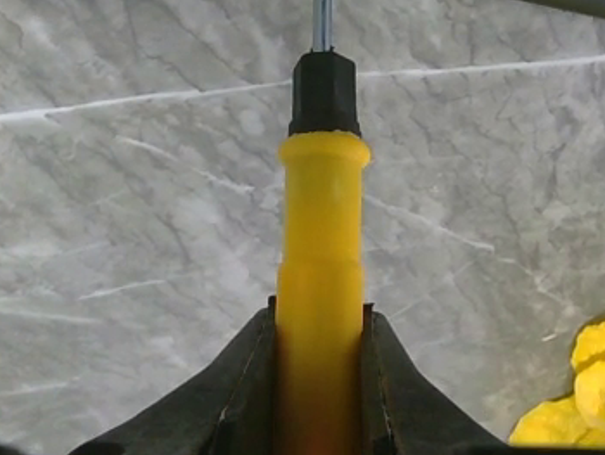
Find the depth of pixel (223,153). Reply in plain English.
I'd estimate 21.6cm.

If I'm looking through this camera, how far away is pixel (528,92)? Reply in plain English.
Approximately 22.1cm.

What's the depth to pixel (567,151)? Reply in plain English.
It's 24.3cm away.

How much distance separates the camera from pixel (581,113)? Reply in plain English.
It's 23.2cm away.

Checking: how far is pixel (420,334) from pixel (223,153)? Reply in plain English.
That's roughly 13.7cm.

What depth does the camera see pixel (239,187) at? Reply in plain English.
The camera is 22.6cm from pixel (239,187).

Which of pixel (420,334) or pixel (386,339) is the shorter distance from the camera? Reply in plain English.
Pixel (386,339) is nearer.

